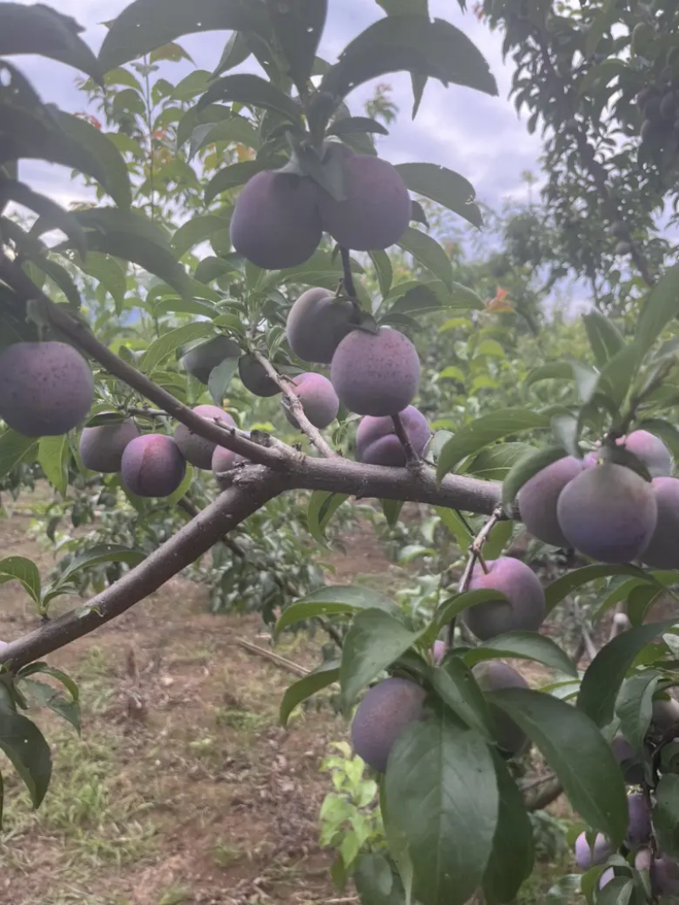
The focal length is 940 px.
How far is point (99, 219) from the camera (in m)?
0.43
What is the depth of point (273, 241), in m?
0.44
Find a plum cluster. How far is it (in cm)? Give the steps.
Location: (489, 674)
Edges: (366, 761), (540, 583)
Span in pixels = sqrt((540 - 366)^2 + (761 - 583)^2) = 249 px
Real span ≈ 12.3 cm
Depth = focal length * real span / span in pixels = 940 * 12.3 / 249 = 46.4 cm
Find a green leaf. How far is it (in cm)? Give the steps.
Location: (410, 55)
Edges: (328, 69), (480, 53)
Span in pixels = sqrt((480 - 328)^2 + (69 - 53)^2) = 153 px
Real span ≈ 6.9 cm
Depth = focal length * real span / span in pixels = 940 * 6.9 / 153 = 42.4 cm
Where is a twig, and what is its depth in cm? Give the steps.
Location: (473, 561)
Edges: (446, 646), (498, 503)
Span in pixels = sqrt((498 - 446)^2 + (646 - 503)^2) = 152 px
Real span ≈ 7.7 cm
Depth = focal length * real span / span in pixels = 940 * 7.7 / 152 = 47.6 cm
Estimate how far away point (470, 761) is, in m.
0.40
